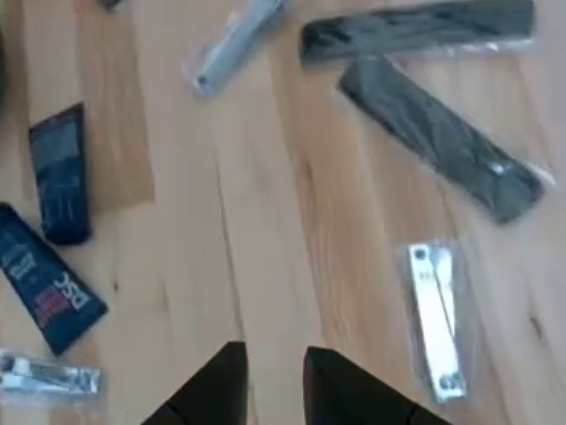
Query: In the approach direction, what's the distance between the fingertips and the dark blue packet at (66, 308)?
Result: The dark blue packet at (66, 308) is 18.9 cm ahead.
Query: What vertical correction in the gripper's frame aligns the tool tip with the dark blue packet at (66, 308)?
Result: In gripper coordinates, the vertical correction needed to align with the dark blue packet at (66, 308) is 7.1 cm down.
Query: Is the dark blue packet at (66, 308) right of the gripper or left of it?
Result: Left, as far as I can tell.
